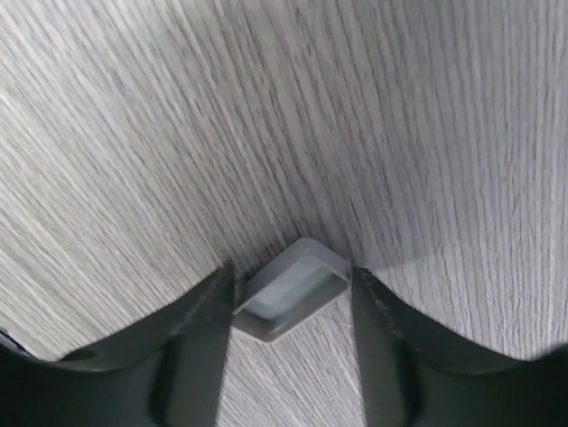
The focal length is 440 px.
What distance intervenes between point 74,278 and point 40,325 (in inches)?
1.27

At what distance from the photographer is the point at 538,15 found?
0.100 metres

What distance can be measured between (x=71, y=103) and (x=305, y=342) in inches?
4.76

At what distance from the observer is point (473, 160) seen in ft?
0.409

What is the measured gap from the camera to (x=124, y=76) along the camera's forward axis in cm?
10.8

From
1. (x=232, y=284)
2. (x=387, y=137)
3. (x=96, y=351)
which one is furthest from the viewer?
(x=232, y=284)

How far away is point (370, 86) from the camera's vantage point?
110 mm

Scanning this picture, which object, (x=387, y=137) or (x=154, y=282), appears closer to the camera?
(x=387, y=137)

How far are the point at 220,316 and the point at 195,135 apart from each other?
50mm

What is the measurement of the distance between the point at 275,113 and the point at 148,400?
7.5 centimetres

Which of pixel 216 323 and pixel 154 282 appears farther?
pixel 154 282

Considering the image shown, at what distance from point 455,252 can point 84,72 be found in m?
0.123

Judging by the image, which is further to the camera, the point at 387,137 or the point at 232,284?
the point at 232,284

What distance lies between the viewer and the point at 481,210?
0.136 m

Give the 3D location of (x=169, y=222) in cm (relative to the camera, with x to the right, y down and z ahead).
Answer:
(-3.5, 0.3, 13.6)

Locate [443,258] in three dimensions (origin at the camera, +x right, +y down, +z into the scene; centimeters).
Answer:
(5.5, 1.5, 14.9)

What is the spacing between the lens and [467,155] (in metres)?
0.123

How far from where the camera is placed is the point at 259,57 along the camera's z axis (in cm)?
10.5

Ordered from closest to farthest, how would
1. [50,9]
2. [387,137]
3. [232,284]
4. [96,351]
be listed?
[96,351]
[50,9]
[387,137]
[232,284]

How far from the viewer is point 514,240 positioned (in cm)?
14.4

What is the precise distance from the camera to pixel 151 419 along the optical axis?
0.219ft

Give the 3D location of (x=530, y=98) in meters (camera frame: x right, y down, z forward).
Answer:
(0.065, -0.030, 0.113)

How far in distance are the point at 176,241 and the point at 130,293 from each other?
0.031 meters
